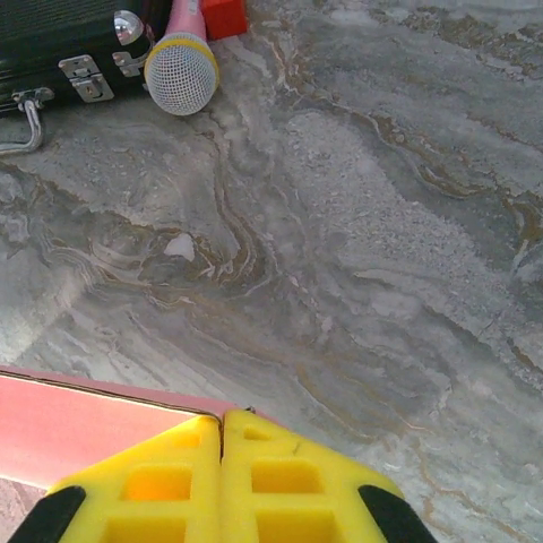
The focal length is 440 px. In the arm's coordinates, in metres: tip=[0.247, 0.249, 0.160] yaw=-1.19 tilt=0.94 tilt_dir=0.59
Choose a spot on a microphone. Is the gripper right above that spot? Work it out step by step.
Microphone: at (181, 69)
Going straight down, the gripper lands at: (302, 470)
Error right in the picture ≈ -0.049 m
Error up in the picture ≈ 0.243 m
Picture right, in the arm's axes = (cos(yaw), sin(yaw)) = (cos(-1.19), sin(-1.19)) = (0.372, -0.928)
Picture up, in the arm's axes = (-sin(yaw), cos(yaw)) = (0.928, 0.372)
Move = error right × picture right + error up × picture up = -0.049 × (0.372, -0.928) + 0.243 × (0.928, 0.372) = (0.207, 0.136) m
New position = tip + move = (0.247, 0.249) + (0.207, 0.136) = (0.454, 0.385) m
Distance to move = √(0.207² + 0.136²) = 0.248 m
Lined up (within 0.02 m)? 0.248 ≥ 0.02, so no
